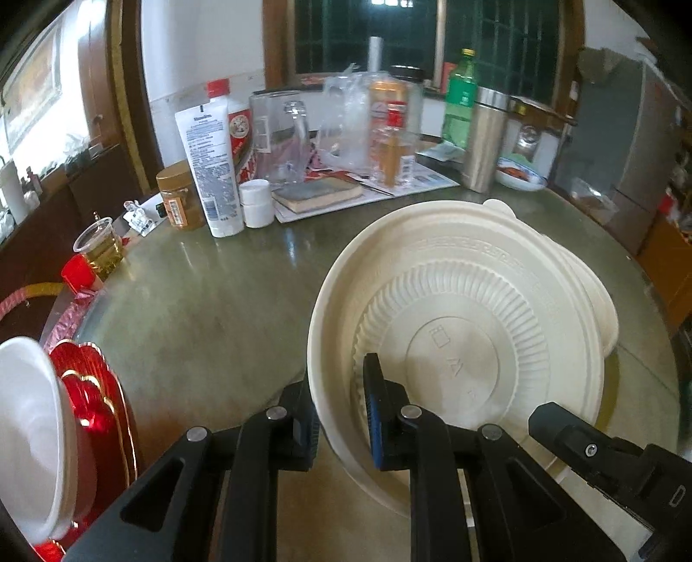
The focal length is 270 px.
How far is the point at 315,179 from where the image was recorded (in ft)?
1.32

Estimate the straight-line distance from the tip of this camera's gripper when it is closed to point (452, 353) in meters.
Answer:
0.06

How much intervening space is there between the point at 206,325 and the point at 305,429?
19.9cm

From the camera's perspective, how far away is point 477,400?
0.401 ft

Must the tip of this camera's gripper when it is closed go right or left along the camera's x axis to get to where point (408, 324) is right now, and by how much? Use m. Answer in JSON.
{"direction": "right", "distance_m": 0.034}

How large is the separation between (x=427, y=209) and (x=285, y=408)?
0.354 feet

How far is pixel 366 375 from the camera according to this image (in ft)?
0.32

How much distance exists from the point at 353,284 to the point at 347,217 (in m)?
0.23

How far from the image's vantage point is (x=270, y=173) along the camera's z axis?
351 mm

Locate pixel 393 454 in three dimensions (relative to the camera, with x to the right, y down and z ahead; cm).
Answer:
(1.4, 4.5, 6.4)

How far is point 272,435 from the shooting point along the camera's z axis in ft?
0.23

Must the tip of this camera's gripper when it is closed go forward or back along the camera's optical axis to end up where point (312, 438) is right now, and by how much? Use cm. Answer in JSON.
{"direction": "back", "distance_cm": 5.6}

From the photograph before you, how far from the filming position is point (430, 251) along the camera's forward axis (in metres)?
0.13

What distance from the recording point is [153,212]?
0.38m

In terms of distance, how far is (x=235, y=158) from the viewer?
0.937 ft

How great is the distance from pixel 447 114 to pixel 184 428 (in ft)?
2.86

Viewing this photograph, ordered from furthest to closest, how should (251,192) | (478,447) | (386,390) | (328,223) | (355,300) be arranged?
(328,223) → (251,192) → (355,300) → (386,390) → (478,447)

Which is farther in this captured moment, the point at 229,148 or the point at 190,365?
the point at 229,148

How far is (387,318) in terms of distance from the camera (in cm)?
13.2

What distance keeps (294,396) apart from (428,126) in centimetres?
158.9

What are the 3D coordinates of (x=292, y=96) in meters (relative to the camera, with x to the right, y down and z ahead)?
(-0.069, -0.264, 0.282)

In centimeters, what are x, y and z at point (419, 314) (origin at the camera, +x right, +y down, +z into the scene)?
(4.1, 1.1, 13.7)

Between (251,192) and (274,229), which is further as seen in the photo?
(274,229)

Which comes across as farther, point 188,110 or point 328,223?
point 328,223

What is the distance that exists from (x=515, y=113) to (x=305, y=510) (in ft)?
5.66

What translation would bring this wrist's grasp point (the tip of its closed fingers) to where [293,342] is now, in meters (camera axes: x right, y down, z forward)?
(-0.043, 0.008, 0.094)

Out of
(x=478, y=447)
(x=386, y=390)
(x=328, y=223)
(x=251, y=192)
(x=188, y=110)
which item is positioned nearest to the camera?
(x=478, y=447)
